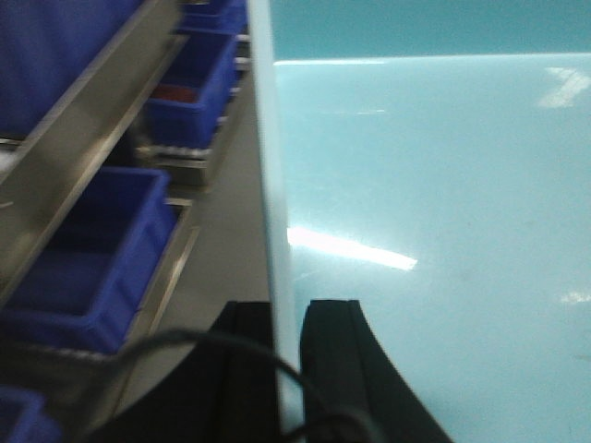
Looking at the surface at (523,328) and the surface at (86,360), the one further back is the surface at (86,360).
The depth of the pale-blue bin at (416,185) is 8.2 inches.
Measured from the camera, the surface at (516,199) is 8.2 inches away.
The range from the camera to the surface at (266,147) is 4.8 inches.
